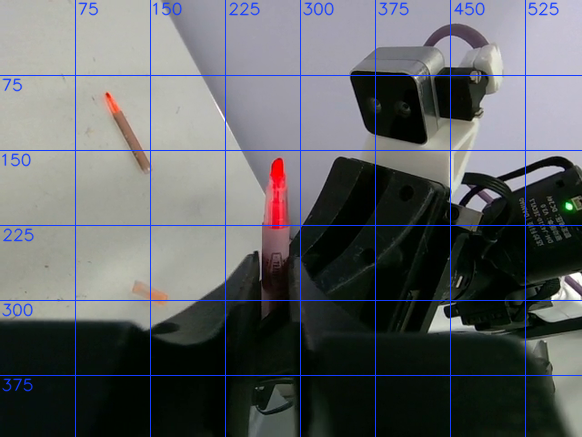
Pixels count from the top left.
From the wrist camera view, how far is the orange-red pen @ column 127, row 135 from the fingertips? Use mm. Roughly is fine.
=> 372 mm
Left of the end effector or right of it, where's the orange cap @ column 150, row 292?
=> left
